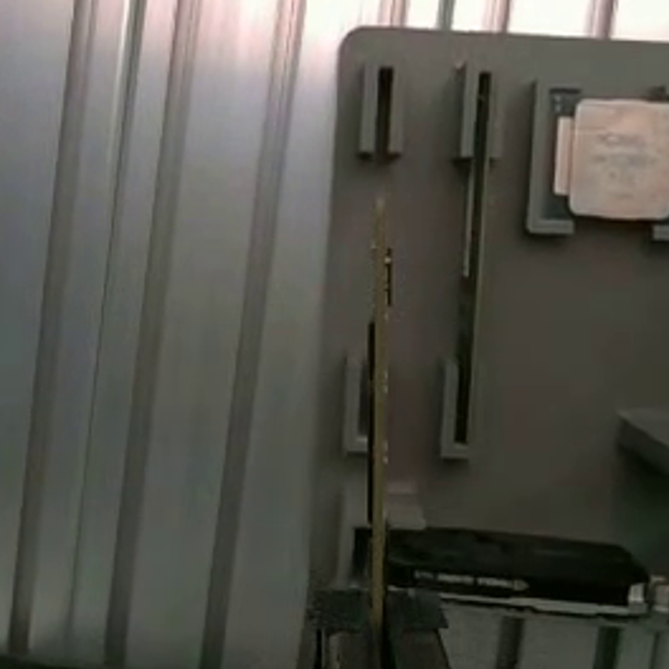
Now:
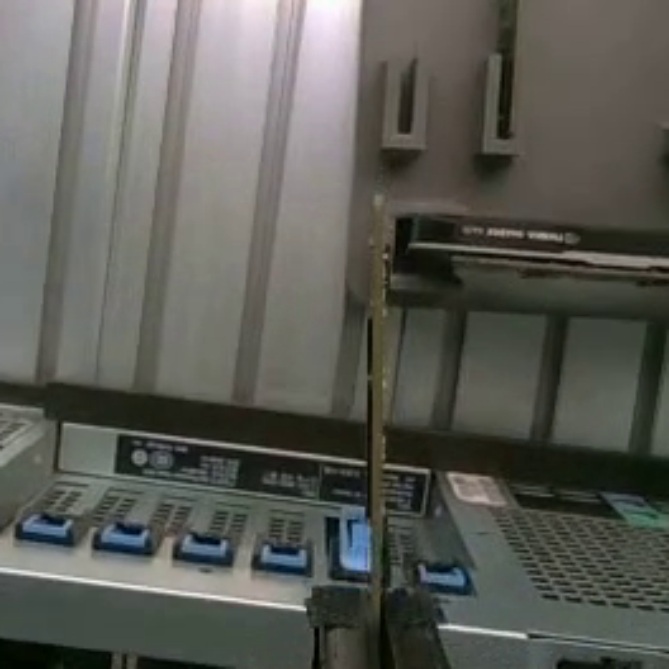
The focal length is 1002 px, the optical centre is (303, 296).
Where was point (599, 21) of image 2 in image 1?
[557, 314]
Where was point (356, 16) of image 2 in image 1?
[316, 314]
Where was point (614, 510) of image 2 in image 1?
out of view
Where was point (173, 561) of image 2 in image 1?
out of view
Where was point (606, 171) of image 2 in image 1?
[564, 457]
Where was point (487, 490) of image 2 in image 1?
out of view
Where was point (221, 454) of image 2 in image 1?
out of view
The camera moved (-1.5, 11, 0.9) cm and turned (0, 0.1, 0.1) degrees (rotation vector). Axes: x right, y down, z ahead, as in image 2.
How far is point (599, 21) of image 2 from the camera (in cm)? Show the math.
In image 1: (557, 314)
Lens distortion: small
With the camera's turn undone = (557, 314) rotated by (0, -0.1, -0.1) degrees = (555, 314)
Shift in y = 314 - 21 = 293 px
Pixels from centre = 314 - 296 = 18 px
Depth = (focal length × move down - pixels from centre × move ahead) / shift = (1002 × 11 - 18 × 0.9) / 293 = (11022 - 16.2) / 293 = 11005.8 / 293 = 37.6 cm
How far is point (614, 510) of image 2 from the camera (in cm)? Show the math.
In image 1: out of view, so can't triangulate
Depth by eye ≈ 35.5 cm
